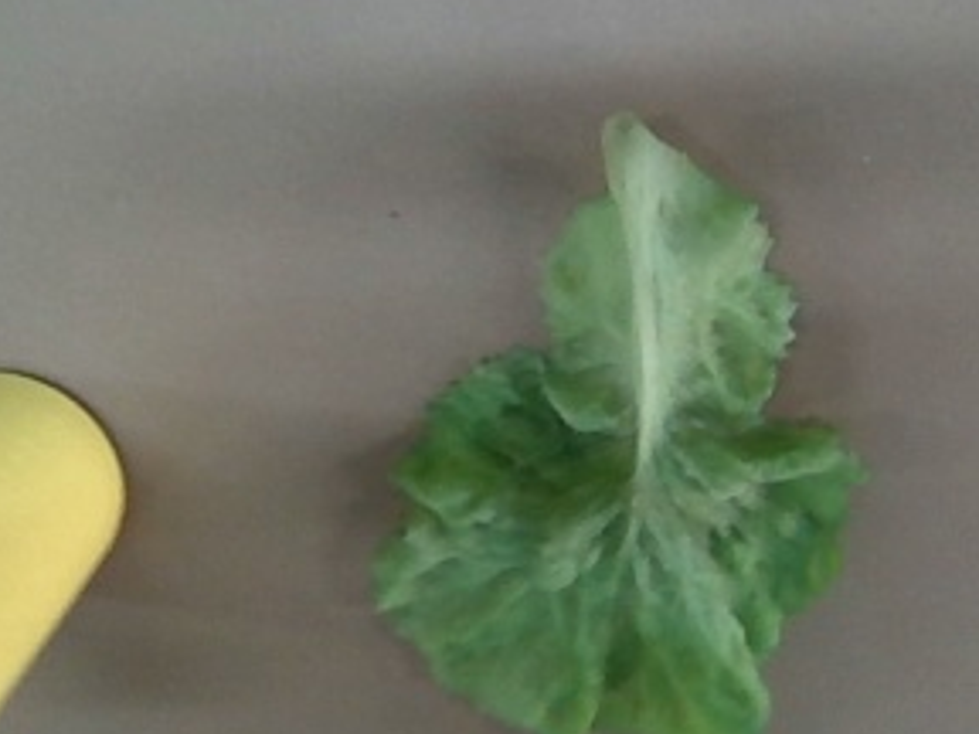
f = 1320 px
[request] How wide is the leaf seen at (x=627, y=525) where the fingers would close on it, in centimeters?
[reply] I'd put it at 11.0 cm.
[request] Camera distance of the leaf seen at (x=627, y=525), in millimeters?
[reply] 329 mm from the camera.
